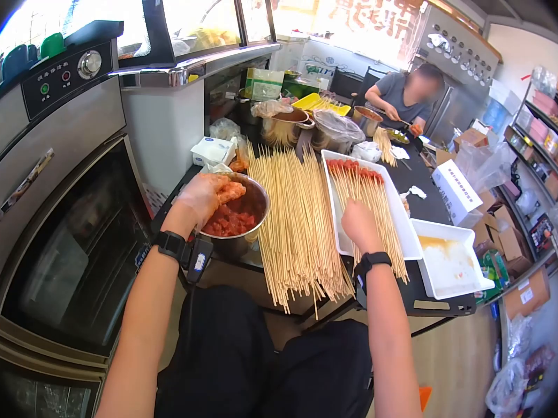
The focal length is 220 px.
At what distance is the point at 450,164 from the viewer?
0.929 meters

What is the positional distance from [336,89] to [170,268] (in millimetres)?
2388

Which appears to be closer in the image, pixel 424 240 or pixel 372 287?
pixel 372 287

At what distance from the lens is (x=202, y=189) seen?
0.322 meters

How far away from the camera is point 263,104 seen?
67.2cm

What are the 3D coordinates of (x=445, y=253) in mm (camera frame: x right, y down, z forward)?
(532, 143, 524)

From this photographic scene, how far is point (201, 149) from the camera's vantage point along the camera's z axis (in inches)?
22.33

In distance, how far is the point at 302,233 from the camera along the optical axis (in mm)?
473

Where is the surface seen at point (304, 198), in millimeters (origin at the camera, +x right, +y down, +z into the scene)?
(65, -27, 546)

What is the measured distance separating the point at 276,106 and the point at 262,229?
1.288 ft

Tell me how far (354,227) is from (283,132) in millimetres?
429

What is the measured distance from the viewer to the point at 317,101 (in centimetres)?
106.7

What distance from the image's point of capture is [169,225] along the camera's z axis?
0.953 ft

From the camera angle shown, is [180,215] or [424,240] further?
[424,240]

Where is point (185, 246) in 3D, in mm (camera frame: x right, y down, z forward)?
(-144, 58, 306)

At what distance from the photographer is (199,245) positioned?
1.027 ft

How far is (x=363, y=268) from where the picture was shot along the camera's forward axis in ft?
1.148

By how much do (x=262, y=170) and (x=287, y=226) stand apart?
0.663ft

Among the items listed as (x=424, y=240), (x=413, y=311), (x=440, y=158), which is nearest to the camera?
(x=413, y=311)

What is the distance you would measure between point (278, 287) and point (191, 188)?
241 mm

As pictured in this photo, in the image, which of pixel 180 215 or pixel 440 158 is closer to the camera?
pixel 180 215

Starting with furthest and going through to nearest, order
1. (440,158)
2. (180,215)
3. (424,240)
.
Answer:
1. (440,158)
2. (424,240)
3. (180,215)

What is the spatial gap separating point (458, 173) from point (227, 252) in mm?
1226
